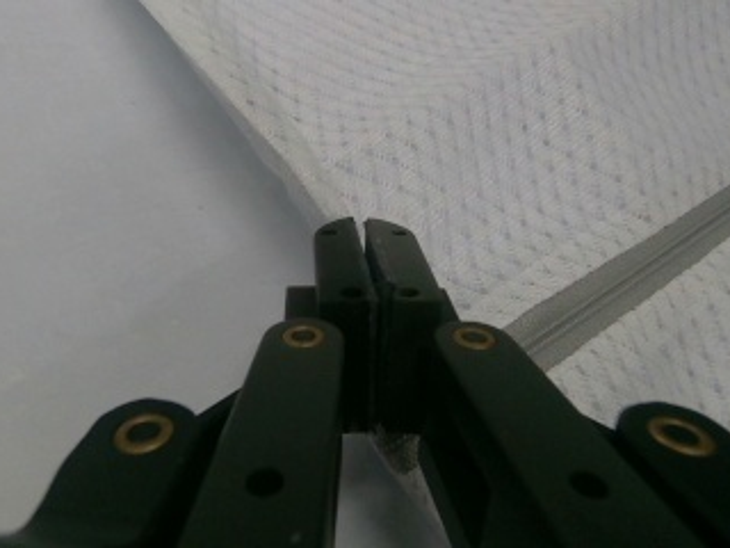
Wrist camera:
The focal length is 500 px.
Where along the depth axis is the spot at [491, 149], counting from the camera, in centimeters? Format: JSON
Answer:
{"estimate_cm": 15.7}
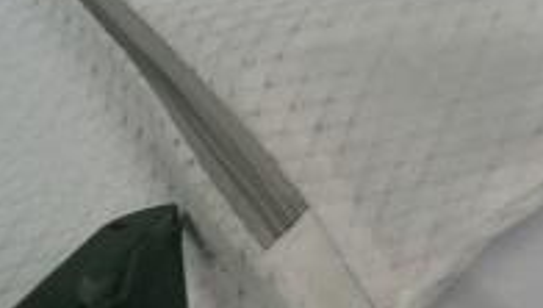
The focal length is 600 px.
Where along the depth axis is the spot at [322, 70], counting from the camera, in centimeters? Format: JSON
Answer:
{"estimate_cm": 16.2}
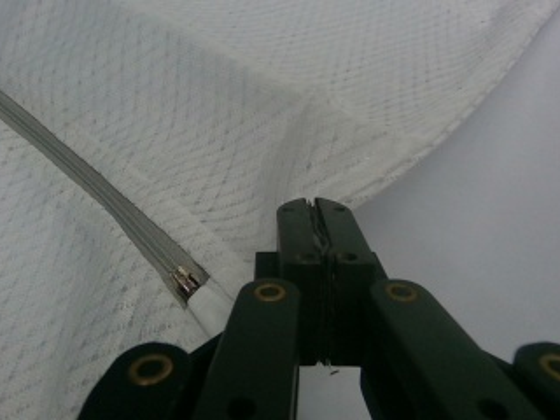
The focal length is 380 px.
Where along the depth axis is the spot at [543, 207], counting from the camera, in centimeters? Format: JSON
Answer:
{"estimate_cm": 18.0}
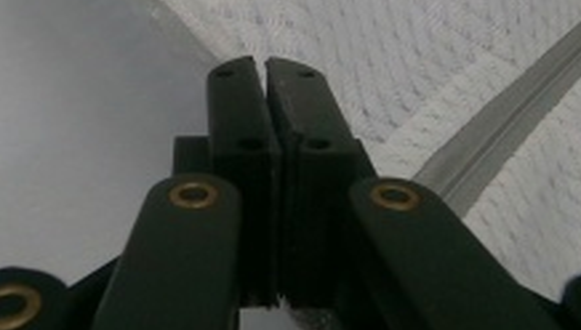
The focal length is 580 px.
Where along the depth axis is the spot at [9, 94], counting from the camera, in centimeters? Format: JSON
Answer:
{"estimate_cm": 14.4}
